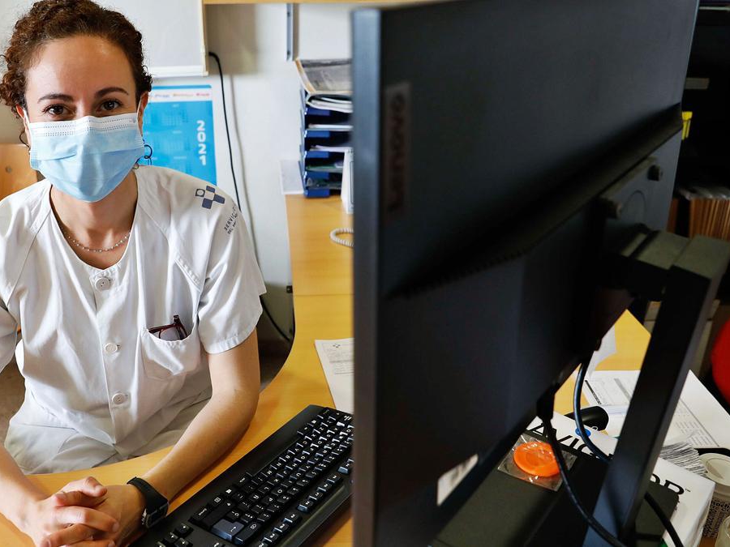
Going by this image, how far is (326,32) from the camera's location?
95.0 inches

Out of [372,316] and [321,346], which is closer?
[372,316]

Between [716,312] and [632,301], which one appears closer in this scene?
[632,301]

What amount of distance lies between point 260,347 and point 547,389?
227 centimetres

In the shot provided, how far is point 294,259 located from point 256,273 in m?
0.48

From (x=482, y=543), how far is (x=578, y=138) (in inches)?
15.1

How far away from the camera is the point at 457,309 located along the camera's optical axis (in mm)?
399

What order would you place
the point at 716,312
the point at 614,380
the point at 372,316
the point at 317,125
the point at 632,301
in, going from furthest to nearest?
1. the point at 716,312
2. the point at 317,125
3. the point at 614,380
4. the point at 632,301
5. the point at 372,316

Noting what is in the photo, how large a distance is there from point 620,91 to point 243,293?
2.67 feet

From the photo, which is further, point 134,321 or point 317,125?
point 317,125

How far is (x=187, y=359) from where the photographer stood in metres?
1.26

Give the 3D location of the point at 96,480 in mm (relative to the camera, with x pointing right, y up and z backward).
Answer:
(-361, -277, -922)

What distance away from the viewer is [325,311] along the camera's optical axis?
1487 millimetres

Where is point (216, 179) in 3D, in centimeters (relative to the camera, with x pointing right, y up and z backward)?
(-56, 35, -259)

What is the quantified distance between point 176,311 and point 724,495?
2.91 ft

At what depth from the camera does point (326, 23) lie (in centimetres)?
240

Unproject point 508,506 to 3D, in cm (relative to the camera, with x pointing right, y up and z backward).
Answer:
(14, -23, -71)

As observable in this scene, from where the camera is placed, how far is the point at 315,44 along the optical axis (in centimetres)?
243

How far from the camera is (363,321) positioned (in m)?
0.36

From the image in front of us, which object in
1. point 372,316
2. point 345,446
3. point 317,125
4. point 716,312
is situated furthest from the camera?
point 716,312

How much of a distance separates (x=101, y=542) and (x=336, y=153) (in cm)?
158

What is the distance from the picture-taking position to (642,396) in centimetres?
58

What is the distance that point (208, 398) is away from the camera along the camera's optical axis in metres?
1.36
